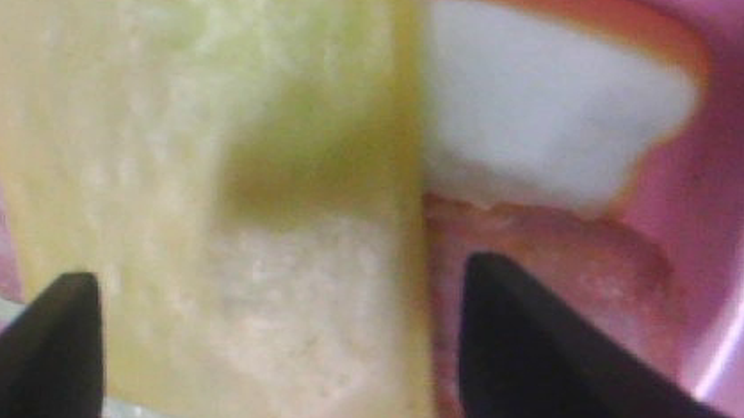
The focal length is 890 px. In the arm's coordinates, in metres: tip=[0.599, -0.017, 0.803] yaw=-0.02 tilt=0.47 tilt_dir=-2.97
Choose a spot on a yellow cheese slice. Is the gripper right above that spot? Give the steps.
Yellow cheese slice: at (202, 102)
Spot straight below the gripper: (325, 251)
Gap right in the image ≈ -0.022 m
Gap up in the image ≈ 0.020 m
Image right, in the arm's axes = (cos(yaw), sin(yaw)) = (cos(-0.02), sin(-0.02)) = (1.000, -0.020)
Image up, in the arm's axes = (-sin(yaw), cos(yaw)) = (0.020, 1.000)
Move = gap right × image right + gap up × image up = -0.022 × (1.000, -0.020) + 0.020 × (0.020, 1.000) = (-0.022, 0.020) m
New position = tip + move = (0.599, -0.017) + (-0.022, 0.020) = (0.577, 0.003) m
Distance to move = √((-0.022)² + 0.020²) = 0.030 m
Lined up (within 0.02 m)? 0.030 ≥ 0.02, so no
